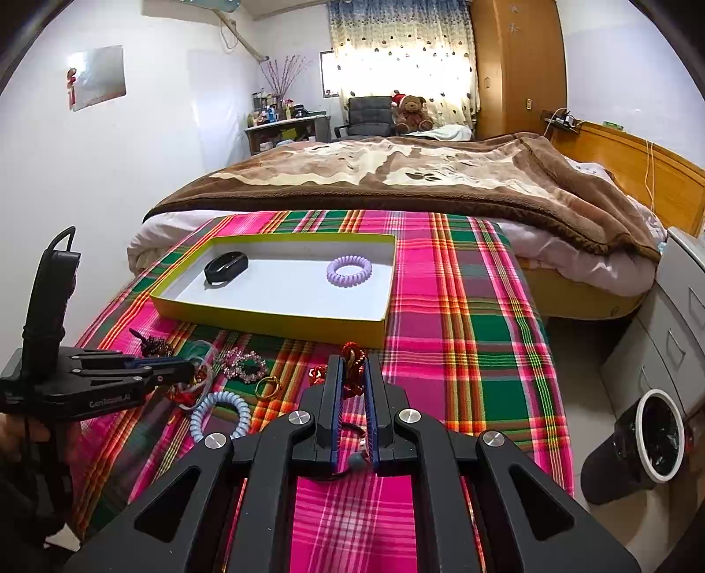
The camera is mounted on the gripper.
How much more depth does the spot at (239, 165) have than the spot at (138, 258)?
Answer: The spot at (239, 165) is farther by 320 millimetres.
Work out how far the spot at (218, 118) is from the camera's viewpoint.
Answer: 1713 millimetres.
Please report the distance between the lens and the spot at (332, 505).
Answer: I'd estimate 130 millimetres.
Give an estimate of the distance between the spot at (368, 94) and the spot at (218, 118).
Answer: Approximately 1426 millimetres.
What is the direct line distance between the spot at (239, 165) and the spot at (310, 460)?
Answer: It comes to 1257 millimetres.
